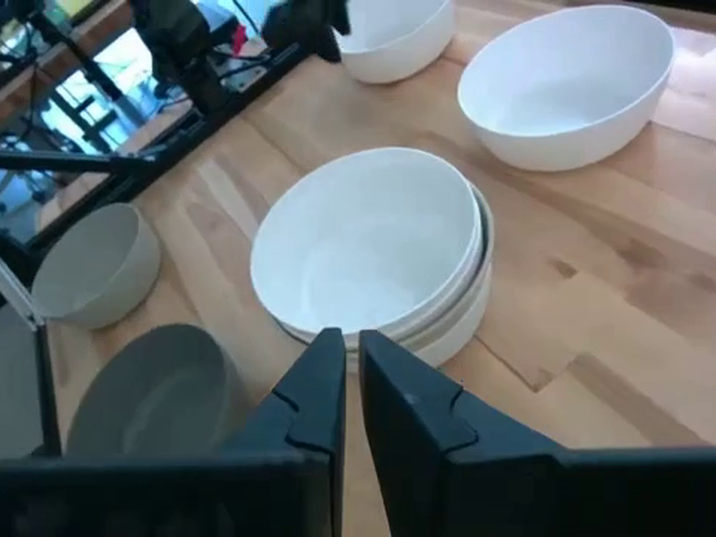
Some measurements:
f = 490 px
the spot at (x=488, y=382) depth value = 34.2 cm
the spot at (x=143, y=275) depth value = 52.4 cm
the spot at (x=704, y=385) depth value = 29.6 cm
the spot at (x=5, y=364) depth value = 58.1 cm
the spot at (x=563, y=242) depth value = 38.3 cm
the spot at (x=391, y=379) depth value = 8.3 cm
